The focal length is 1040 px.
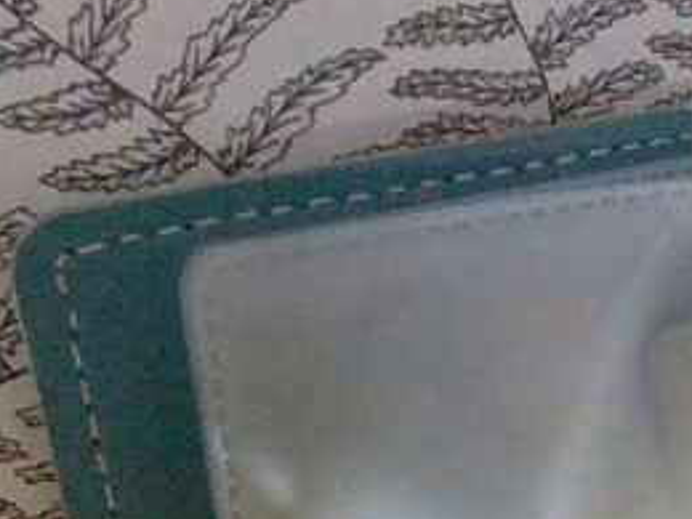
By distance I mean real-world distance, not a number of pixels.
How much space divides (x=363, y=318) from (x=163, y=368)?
0.017m

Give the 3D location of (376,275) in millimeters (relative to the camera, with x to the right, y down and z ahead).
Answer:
(2, 1, 85)

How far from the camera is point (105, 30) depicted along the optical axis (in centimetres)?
8.2

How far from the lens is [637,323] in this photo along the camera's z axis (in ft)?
0.297

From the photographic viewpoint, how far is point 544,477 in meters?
0.088

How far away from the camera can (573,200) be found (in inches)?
3.51

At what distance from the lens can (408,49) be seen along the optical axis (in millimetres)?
88

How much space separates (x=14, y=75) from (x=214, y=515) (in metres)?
0.038

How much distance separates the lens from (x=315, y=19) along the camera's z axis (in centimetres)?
8.6

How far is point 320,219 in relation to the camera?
8.6 cm

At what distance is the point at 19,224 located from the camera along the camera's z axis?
0.267 ft

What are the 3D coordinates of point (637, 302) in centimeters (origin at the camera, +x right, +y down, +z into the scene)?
(2.5, 0.4, 9.0)

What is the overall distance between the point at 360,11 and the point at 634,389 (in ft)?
0.131

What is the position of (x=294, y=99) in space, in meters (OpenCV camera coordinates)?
(-0.004, -0.013, 0.086)

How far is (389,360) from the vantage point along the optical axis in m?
0.085

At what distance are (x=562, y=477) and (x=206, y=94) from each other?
44mm

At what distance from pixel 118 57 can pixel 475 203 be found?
31mm

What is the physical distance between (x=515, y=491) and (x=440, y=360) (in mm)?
13
